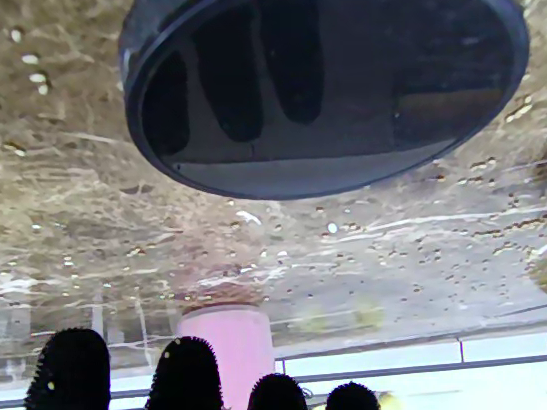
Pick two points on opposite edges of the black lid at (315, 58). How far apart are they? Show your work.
Actual size ≈ 8.2 cm
Edge pixels: (121, 58), (527, 58)
Size in the image = 527 - 121 = 406 px
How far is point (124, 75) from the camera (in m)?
0.109
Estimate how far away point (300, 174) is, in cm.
14.8
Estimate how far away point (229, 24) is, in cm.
9.3
